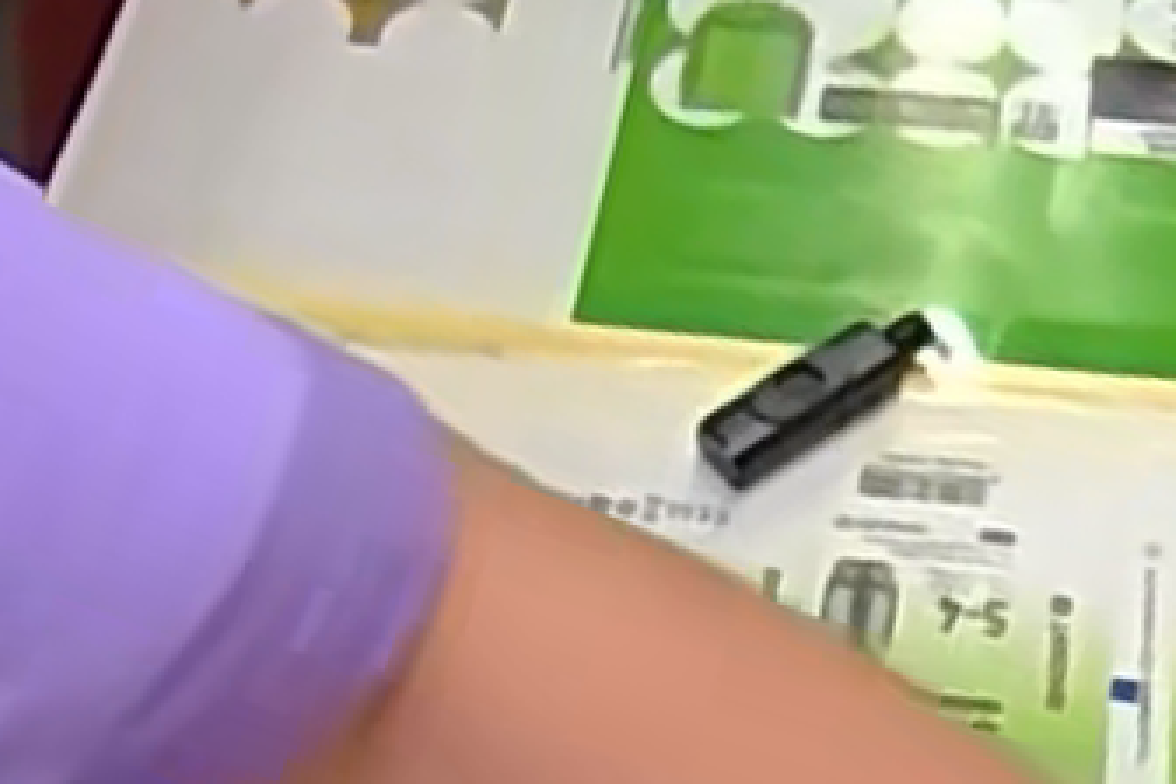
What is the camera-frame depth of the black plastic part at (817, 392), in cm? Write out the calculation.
Opposite edges: (706, 472), (932, 322)
Real size parallel to the image plane: about 5.8 cm
Size in the image = sqrt((932 - 706)^2 + (472 - 322)^2) = 271 px
Focal length: about 2480 px
Distance = focal length * real size / size in the image = 2480 * 5.8 / 271 = 53.1 cm
